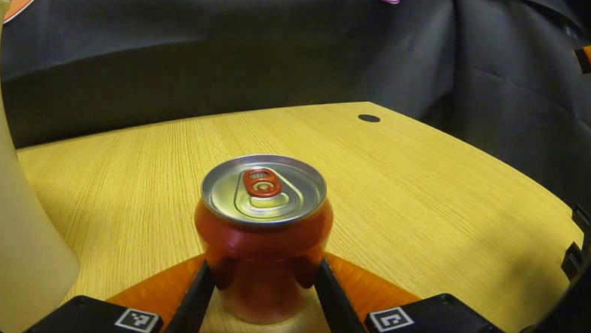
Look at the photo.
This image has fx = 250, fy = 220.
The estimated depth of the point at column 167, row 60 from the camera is 35.6cm.
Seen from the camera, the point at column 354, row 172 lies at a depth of 30.9cm.
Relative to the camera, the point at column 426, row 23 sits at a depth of 56.9cm.
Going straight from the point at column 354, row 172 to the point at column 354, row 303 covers 23.4cm.
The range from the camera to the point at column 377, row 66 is 60.2cm.
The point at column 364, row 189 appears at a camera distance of 27.6cm.
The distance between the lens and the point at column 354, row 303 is 8.8cm.
